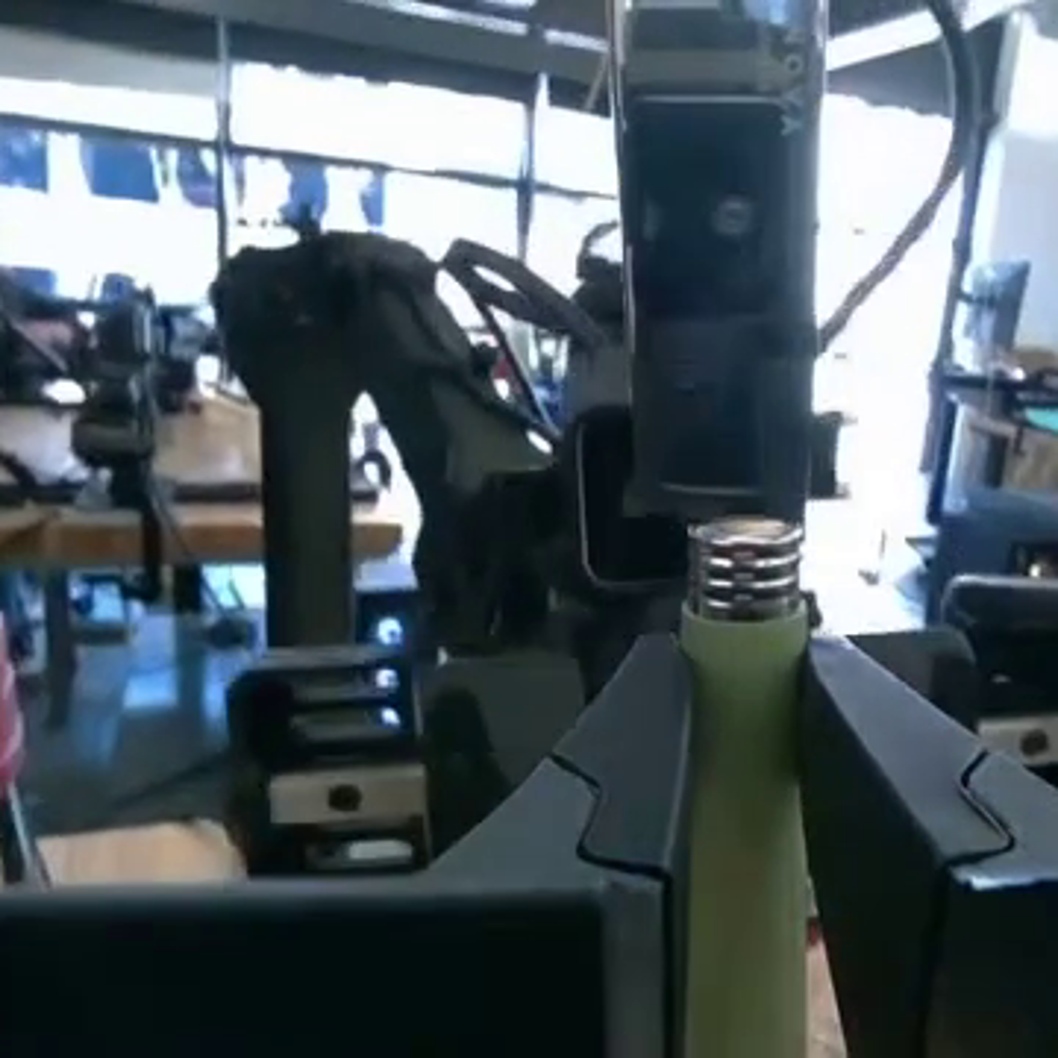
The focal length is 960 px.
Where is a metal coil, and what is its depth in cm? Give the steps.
Pixel: (745, 548)
Endpoints: (692, 570), (797, 570)
Apparent size = 797 - 692 = 105 px
Real size ≈ 1.1 cm
Depth = focal length × real size / apparent size = 960 × 1.1 / 105 = 10.1 cm
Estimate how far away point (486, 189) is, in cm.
400.9
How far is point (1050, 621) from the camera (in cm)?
19.9
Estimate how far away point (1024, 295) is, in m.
4.273
